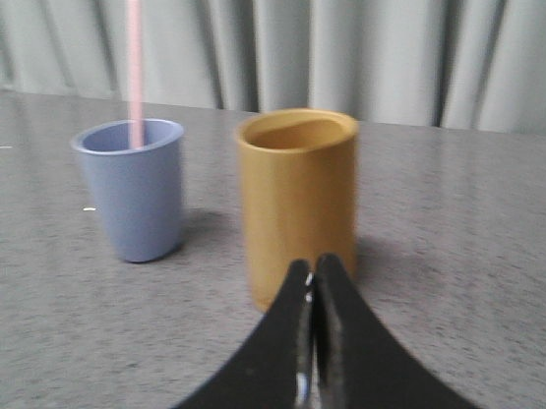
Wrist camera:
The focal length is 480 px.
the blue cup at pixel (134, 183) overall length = 118 millimeters.
